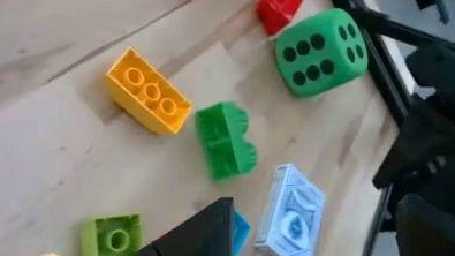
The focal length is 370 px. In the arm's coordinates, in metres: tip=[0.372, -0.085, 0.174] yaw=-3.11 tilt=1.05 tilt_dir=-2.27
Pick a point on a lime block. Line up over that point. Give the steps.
Lime block: pixel (113, 240)
Spot straight below the gripper: (63, 247)
Gap right in the image ≈ 0.023 m
Gap up in the image ≈ 0.004 m
Image right, in the arm's axes = (cos(yaw), sin(yaw)) = (cos(-3.11), sin(-3.11)) = (-1.000, -0.032)
Image up, in the arm's axes = (-sin(yaw), cos(yaw)) = (0.032, -1.000)
Move = gap right × image right + gap up × image up = 0.023 × (-1.000, -0.032) + 0.004 × (0.032, -1.000) = (-0.023, -0.005) m
Goal = tip + move = (0.372, -0.085) + (-0.023, -0.005) = (0.349, -0.090) m
Distance to move = √((-0.023)² + (-0.005)²) = 0.024 m
Lined up already (within 0.02 m)? 0.024 ≥ 0.02, so no
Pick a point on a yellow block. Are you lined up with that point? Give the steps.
Yellow block: pixel (146, 92)
Spot straight below the gripper: (63, 247)
Gap right in the image ≈ 0.033 m
Gap up in the image ≈ 0.112 m
Image right, in the arm's axes = (cos(yaw), sin(yaw)) = (cos(-3.11), sin(-3.11)) = (-1.000, -0.032)
Image up, in the arm's axes = (-sin(yaw), cos(yaw)) = (0.032, -1.000)
Move = gap right × image right + gap up × image up = 0.033 × (-1.000, -0.032) + 0.112 × (0.032, -1.000) = (-0.029, -0.113) m
Goal = tip + move = (0.372, -0.085) + (-0.029, -0.113) = (0.343, -0.198) m
Distance to move = √((-0.029)² + (-0.113)²) = 0.117 m
Lined up (within 0.02 m)? 0.117 ≥ 0.02, so no
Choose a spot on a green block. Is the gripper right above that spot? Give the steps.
Green block: pixel (225, 141)
Spot straight below the gripper: (63, 247)
Gap right in the image ≈ 0.101 m
Gap up in the image ≈ 0.091 m
Image right, in the arm's axes = (cos(yaw), sin(yaw)) = (cos(-3.11), sin(-3.11)) = (-1.000, -0.032)
Image up, in the arm's axes = (-sin(yaw), cos(yaw)) = (0.032, -1.000)
Move = gap right × image right + gap up × image up = 0.101 × (-1.000, -0.032) + 0.091 × (0.032, -1.000) = (-0.098, -0.094) m
Goal = tip + move = (0.372, -0.085) + (-0.098, -0.094) = (0.274, -0.179) m
Distance to move = √((-0.098)² + (-0.094)²) = 0.136 m
Lined up (within 0.02 m)? 0.136 ≥ 0.02, so no
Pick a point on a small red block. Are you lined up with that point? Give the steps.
Small red block: pixel (278, 5)
Spot straight below the gripper: (63, 247)
Gap right in the image ≈ 0.167 m
Gap up in the image ≈ 0.274 m
Image right, in the arm's axes = (cos(yaw), sin(yaw)) = (cos(-3.11), sin(-3.11)) = (-1.000, -0.032)
Image up, in the arm's axes = (-sin(yaw), cos(yaw)) = (0.032, -1.000)
Move = gap right × image right + gap up × image up = 0.167 × (-1.000, -0.032) + 0.274 × (0.032, -1.000) = (-0.158, -0.279) m
Goal = tip + move = (0.372, -0.085) + (-0.158, -0.279) = (0.214, -0.364) m
Distance to move = √((-0.158)² + (-0.279)²) = 0.321 m
Lined up (within 0.02 m)? 0.321 ≥ 0.02, so no
